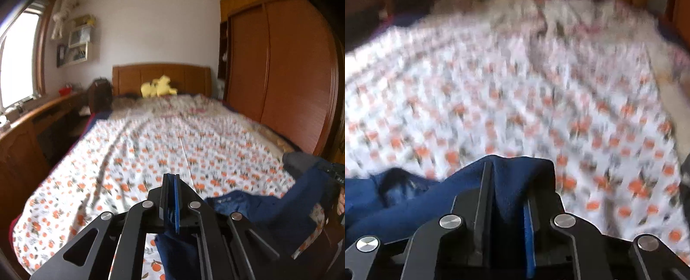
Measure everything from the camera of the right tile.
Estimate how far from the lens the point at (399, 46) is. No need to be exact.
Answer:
about 928 millimetres
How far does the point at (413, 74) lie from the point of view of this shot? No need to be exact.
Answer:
about 771 millimetres
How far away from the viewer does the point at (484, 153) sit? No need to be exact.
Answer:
about 508 millimetres
